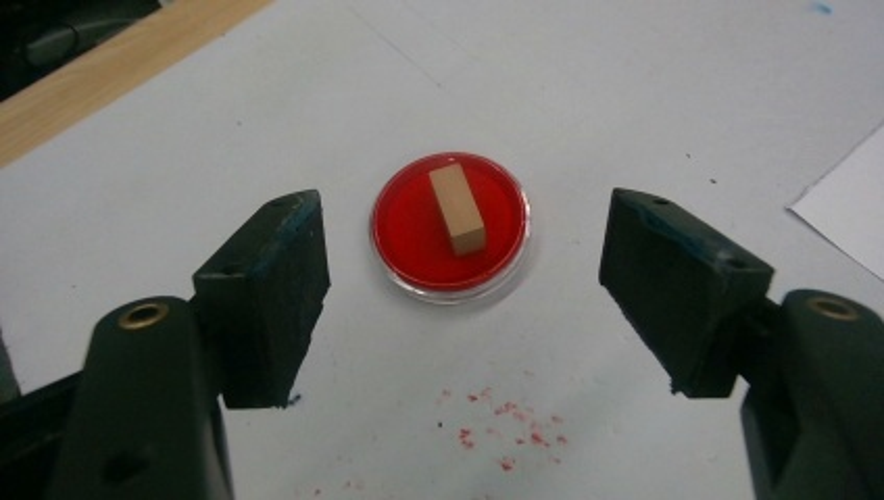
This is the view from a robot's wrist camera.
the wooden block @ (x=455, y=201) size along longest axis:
0.041 meters
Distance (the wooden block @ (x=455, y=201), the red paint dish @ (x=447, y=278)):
0.036 meters
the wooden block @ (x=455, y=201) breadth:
0.014 meters
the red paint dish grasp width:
0.076 meters
